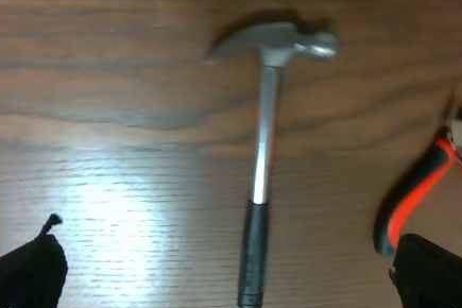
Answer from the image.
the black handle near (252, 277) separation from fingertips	13.7cm
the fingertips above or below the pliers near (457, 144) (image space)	Below
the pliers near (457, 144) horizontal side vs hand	Right
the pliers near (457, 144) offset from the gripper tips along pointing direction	11.1cm
